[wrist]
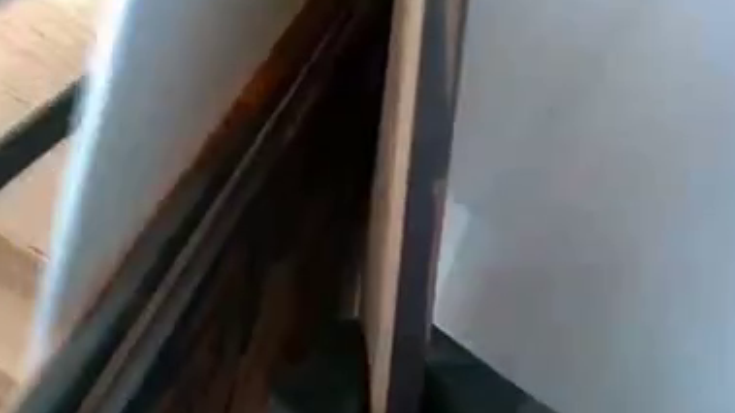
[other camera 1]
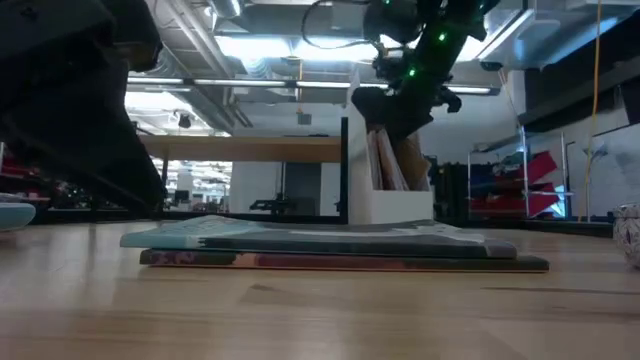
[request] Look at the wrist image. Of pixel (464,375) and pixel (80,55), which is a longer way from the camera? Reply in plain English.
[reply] Pixel (80,55) is more distant.
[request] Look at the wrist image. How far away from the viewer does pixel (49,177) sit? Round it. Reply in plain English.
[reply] Maybe 27 cm.
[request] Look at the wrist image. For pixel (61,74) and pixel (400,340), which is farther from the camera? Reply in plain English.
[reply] Pixel (61,74) is deeper.
